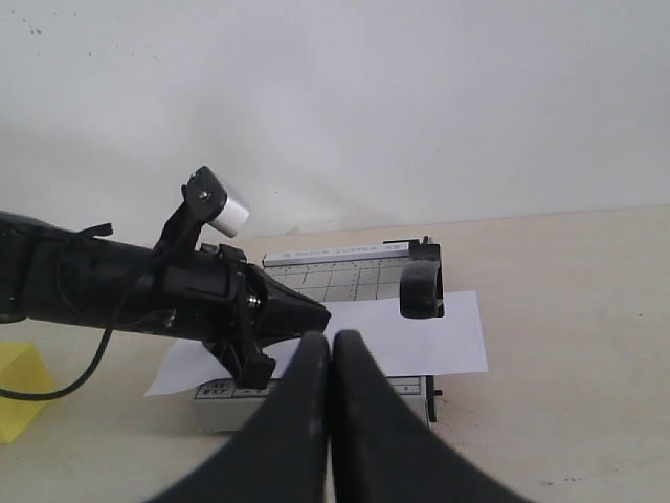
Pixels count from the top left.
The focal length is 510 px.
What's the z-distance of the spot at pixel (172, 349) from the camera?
About 45.9 cm.
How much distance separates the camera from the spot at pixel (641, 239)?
56.2 cm from the camera.
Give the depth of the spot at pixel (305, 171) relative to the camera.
The camera is 68.6 cm from the spot at pixel (305, 171).
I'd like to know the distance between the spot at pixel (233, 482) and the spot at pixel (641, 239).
It's about 60.7 cm.
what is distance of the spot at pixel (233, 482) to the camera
About 6.2 cm.
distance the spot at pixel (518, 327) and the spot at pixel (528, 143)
About 25.3 cm, straight-line.
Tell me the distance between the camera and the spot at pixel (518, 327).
I'd say 46.4 cm.
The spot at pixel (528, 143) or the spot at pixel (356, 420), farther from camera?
The spot at pixel (528, 143) is the more distant one.
